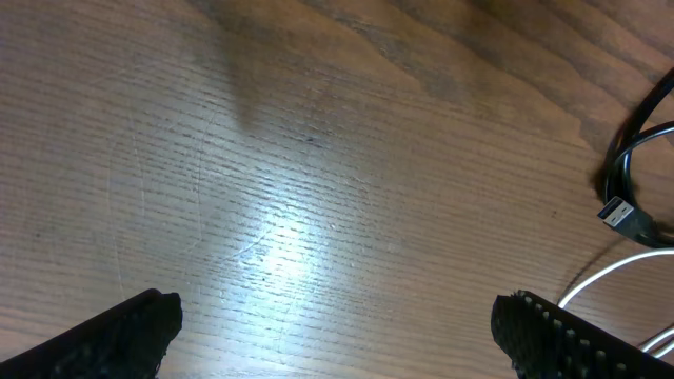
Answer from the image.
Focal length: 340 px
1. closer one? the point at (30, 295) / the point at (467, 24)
The point at (467, 24)
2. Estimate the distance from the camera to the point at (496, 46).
Around 13.9 centimeters
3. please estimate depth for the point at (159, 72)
Around 13.1 centimeters
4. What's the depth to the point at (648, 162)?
Around 16.9 centimeters
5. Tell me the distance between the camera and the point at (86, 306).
Around 17.7 centimeters
